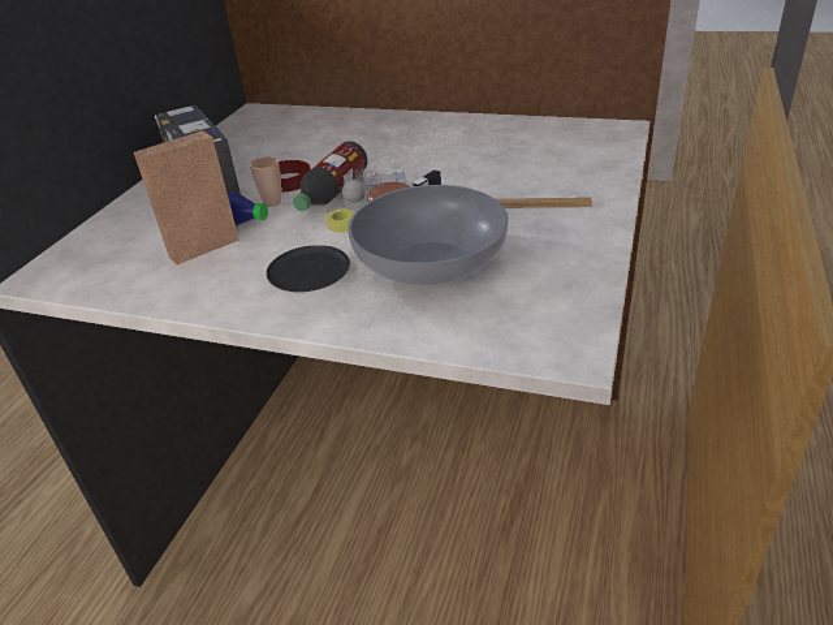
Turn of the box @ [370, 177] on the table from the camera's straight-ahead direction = 86°
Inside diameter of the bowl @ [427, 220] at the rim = 0.24 m
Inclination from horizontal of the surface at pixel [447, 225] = 35°
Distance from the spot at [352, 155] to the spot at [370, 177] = 0.06 m
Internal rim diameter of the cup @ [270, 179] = 0.05 m
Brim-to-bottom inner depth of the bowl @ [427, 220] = 0.07 m
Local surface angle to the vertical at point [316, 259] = 90°
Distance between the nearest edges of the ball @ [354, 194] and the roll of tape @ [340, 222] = 0.04 m
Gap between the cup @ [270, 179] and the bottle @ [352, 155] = 0.04 m
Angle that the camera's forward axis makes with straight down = 54°
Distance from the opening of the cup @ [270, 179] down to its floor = 0.08 m
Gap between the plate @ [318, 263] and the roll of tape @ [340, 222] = 0.06 m
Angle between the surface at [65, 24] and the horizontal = 90°
